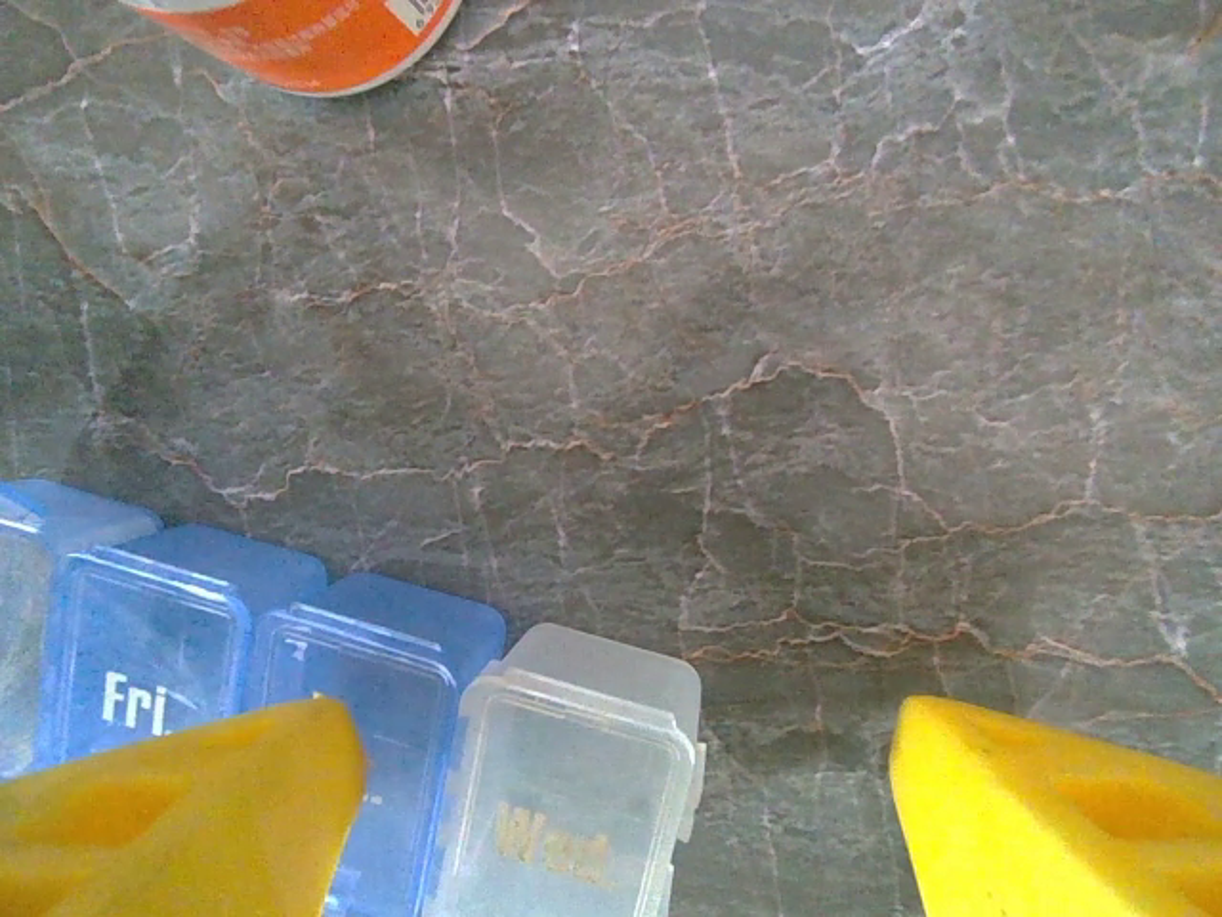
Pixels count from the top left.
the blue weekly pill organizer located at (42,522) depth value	0.106 m
